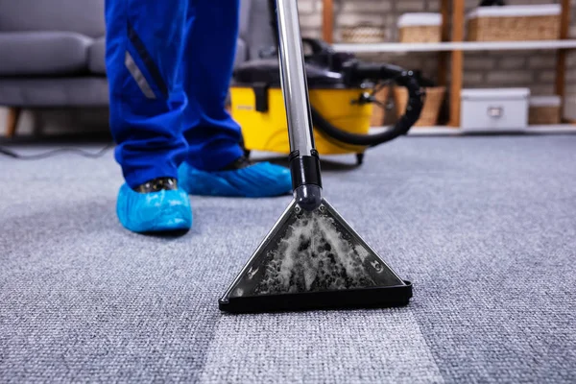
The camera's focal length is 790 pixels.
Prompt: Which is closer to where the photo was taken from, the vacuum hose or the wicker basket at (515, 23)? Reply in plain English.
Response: That's the vacuum hose.

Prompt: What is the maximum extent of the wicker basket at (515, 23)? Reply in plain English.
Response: Maybe 0.32 m.

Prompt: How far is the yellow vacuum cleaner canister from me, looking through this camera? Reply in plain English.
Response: The yellow vacuum cleaner canister sits about 2.03 m away.

